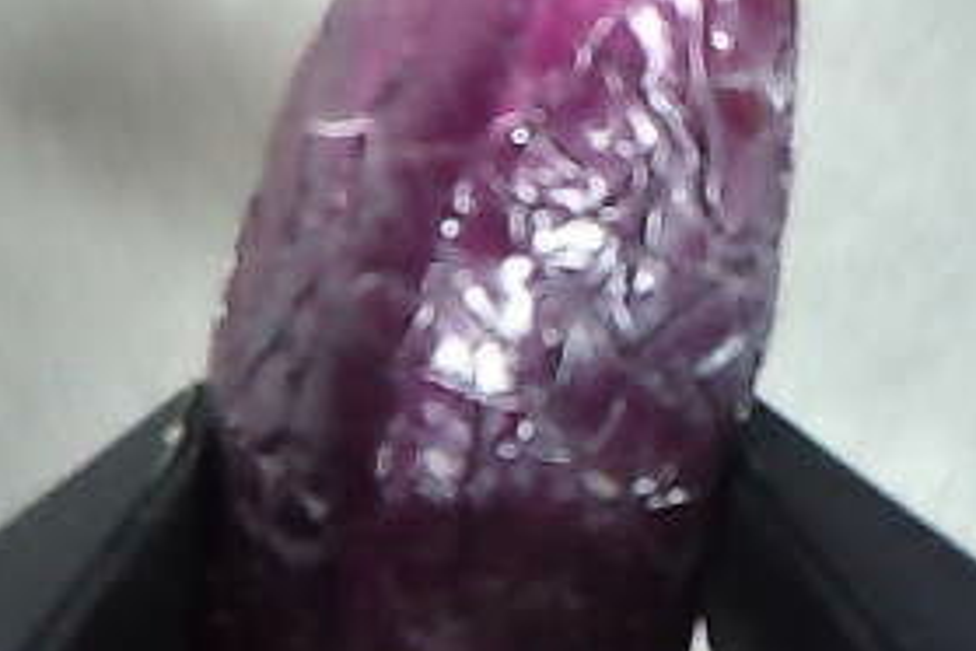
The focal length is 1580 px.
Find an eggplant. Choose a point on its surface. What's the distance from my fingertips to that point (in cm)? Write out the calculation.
Where the fingertips would meet: pixel (456, 428), depth ≈ 13.3 cm
Eggplant: pixel (488, 341), depth ≈ 9.9 cm
Ahead = object depth − fingertip depth = 9.9 − 13.3 = -3.4 cm
Right of the fingertips ≈ 0.2 cm
Down from the fingertips ≈ -1.2 cm
Total distance = √(ahead² + right² + down²) = √((-3.4)² + 0.2² + (-1.2)²) = 3.6 cm
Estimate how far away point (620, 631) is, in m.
0.106
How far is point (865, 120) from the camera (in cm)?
34.8
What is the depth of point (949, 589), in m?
0.093
